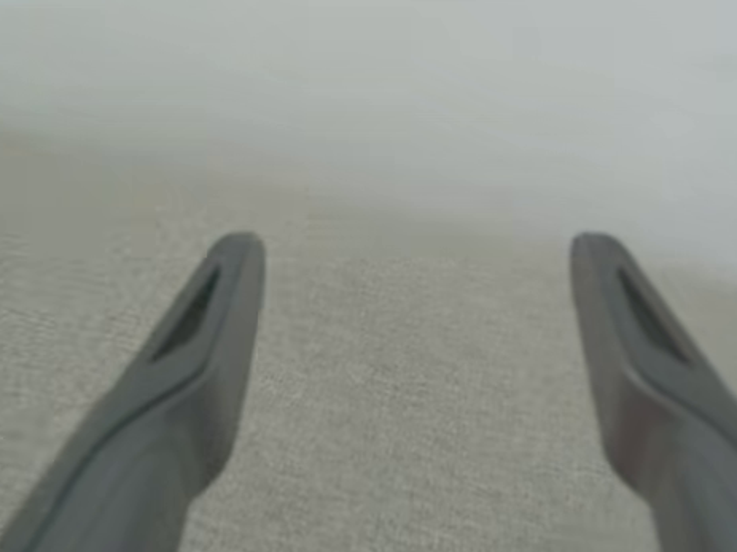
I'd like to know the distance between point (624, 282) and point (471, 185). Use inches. Around 21.6 inches.
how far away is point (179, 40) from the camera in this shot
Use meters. Estimated at 0.616 meters.
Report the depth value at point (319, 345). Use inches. Maybe 13.8 inches.
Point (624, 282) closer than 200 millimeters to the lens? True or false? True
